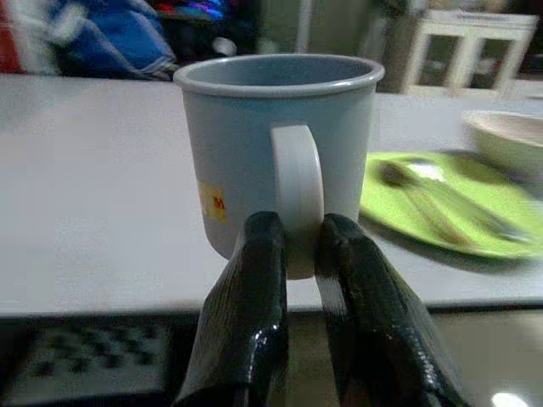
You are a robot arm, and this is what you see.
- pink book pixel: not in the image
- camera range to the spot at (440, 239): 30.9 cm
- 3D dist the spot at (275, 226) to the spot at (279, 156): 2.0 cm
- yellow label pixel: (213, 203)
